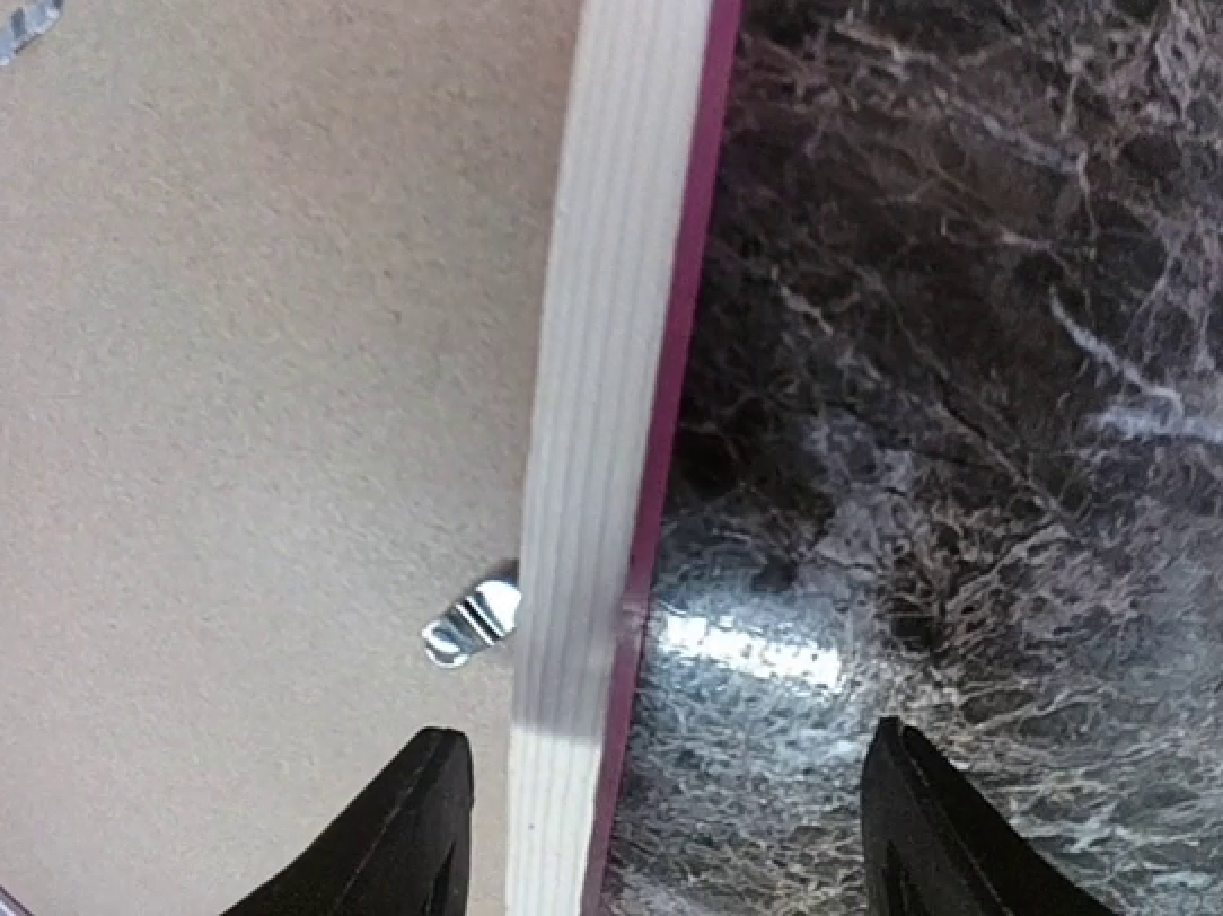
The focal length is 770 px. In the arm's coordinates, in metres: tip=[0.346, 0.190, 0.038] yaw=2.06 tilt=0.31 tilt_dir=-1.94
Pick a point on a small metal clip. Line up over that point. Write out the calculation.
Small metal clip: pixel (477, 621)
Where the gripper would land: (701, 669)
Offset right in the picture ≈ -0.032 m
Offset up in the picture ≈ 0.012 m
Picture right, in the arm's axes = (cos(yaw), sin(yaw)) = (cos(2.06), sin(2.06)) = (-0.470, 0.883)
Picture up, in the arm's axes = (-sin(yaw), cos(yaw)) = (-0.883, -0.470)
Move = offset right × picture right + offset up × picture up = -0.032 × (-0.470, 0.883) + 0.012 × (-0.883, -0.470) = (0.004, -0.034) m
Target = tip + move = (0.346, 0.190) + (0.004, -0.034) = (0.350, 0.156) m
Distance to move = √(0.004² + (-0.034)²) = 0.034 m
Lined up before the move (within 0.02 m)? 0.034 ≥ 0.02, so no
